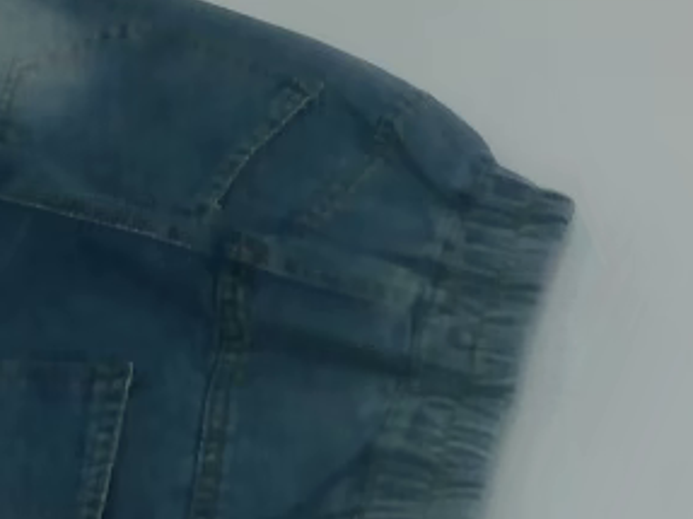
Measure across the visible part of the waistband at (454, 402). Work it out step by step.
Real span ≈ 3.8 cm
Edges: (406, 388), (504, 417)
Span in pixels = √((504 - 406)² + (417 - 388)²) = 102 px
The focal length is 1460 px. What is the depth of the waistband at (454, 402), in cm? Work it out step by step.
Distance = focal length × real span / span in pixels = 1460 × 3.8 / 102 = 54.4 cm
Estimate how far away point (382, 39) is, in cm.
71.8
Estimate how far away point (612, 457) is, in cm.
55.2
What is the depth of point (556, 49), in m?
0.71
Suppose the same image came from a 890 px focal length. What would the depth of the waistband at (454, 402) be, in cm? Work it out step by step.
Distance = focal length × real span / span in pixels = 890 × 3.8 / 102 = 33.2 cm
